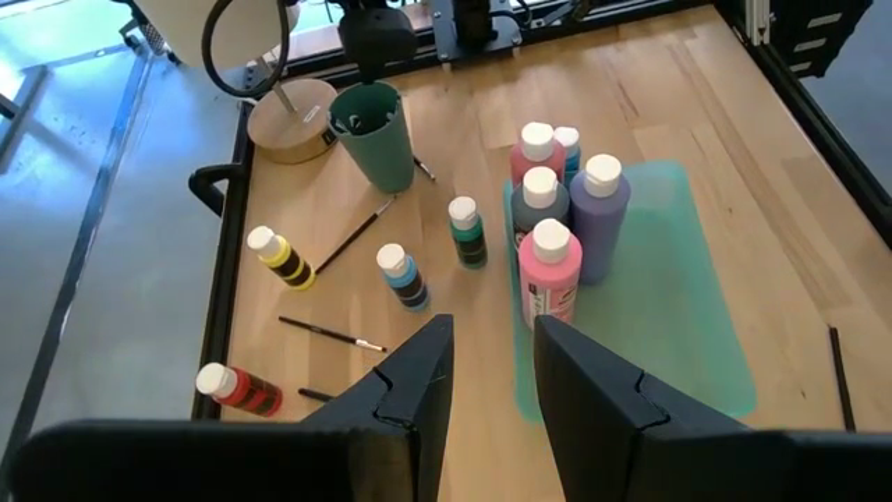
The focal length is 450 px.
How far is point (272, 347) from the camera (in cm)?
50.9
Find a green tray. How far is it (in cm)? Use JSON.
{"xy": [651, 313], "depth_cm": 45.6}
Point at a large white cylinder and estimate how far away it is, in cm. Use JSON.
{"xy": [245, 34], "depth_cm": 47.6}
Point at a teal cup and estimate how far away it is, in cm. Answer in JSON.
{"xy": [367, 117], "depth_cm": 53.0}
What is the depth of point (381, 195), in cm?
59.0
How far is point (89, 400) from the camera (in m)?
1.47
